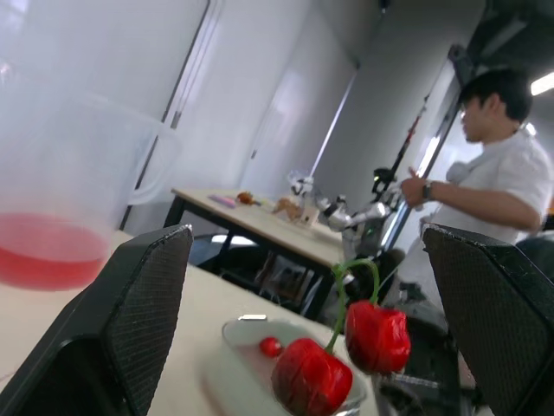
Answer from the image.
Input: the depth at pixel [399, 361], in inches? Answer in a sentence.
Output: In camera coordinates, pixel [399, 361] has a depth of 4.4 in.
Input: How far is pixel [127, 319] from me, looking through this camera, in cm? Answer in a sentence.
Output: Pixel [127, 319] is at a depth of 6.2 cm.
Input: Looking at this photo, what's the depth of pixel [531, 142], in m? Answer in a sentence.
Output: From the viewpoint of this photo, pixel [531, 142] is 1.060 m away.
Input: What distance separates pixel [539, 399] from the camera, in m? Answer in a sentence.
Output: Pixel [539, 399] sits 0.061 m from the camera.
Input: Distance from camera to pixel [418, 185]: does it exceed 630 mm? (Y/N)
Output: Y
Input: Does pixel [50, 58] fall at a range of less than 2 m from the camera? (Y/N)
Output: Y
